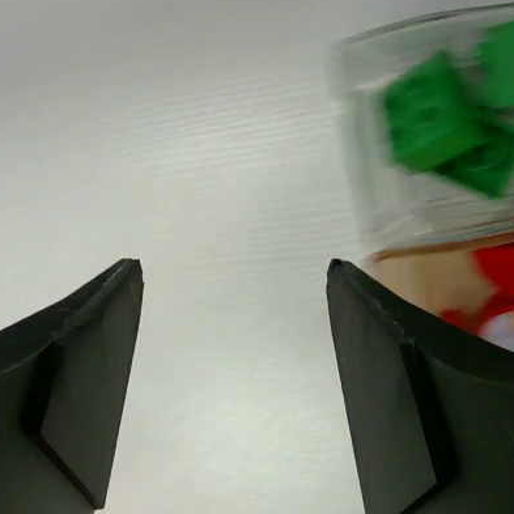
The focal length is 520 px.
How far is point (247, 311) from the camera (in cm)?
29.2
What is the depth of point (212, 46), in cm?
29.0
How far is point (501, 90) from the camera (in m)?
0.20
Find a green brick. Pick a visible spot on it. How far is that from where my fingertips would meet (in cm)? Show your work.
Where the fingertips would meet: pixel (232, 270), depth ≈ 14.9 cm
Green brick: pixel (429, 114), depth ≈ 20.2 cm
Forward = object depth - fingertip depth = 20.2 - 14.9 = 5.3 cm
Right of the fingertips ≈ 7.8 cm
Down from the fingertips ≈ -5.4 cm
Total distance = √(forward² + right² + down²) = √(5.3² + 7.8² + (-5.4)²) = 10.9 cm
